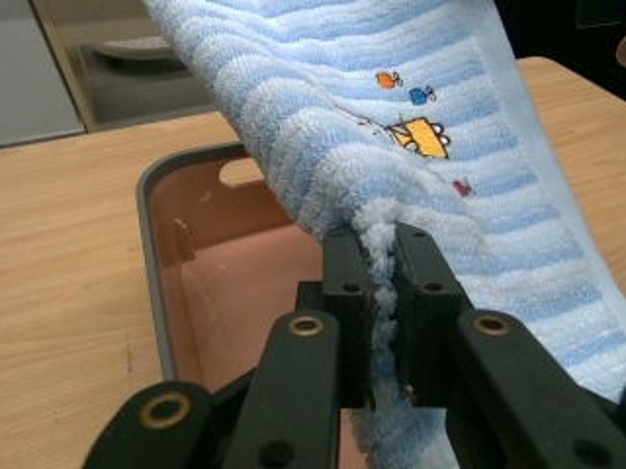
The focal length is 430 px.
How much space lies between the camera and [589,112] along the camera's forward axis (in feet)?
1.742

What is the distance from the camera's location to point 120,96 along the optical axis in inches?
63.78

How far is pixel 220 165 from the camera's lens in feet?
1.013

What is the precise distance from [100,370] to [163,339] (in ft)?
0.376

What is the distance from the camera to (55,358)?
28.0cm

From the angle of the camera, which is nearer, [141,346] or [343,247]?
[343,247]

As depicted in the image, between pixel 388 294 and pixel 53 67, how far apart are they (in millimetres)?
1418

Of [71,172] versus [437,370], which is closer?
[437,370]

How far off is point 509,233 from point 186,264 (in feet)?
0.805

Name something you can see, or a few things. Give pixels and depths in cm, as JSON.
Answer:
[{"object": "towel", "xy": [425, 126], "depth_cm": 17.1}]

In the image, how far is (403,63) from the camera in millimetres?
179

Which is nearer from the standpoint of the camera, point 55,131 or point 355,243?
point 355,243

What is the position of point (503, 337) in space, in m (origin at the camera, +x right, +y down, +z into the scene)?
(0.030, 0.016, 0.065)

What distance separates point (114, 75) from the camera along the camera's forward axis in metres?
1.732

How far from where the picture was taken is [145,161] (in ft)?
1.400

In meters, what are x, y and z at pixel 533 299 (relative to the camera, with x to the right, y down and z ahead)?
(0.080, 0.024, 0.150)

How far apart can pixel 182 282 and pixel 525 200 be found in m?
0.245

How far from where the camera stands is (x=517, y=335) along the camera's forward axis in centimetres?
6.6
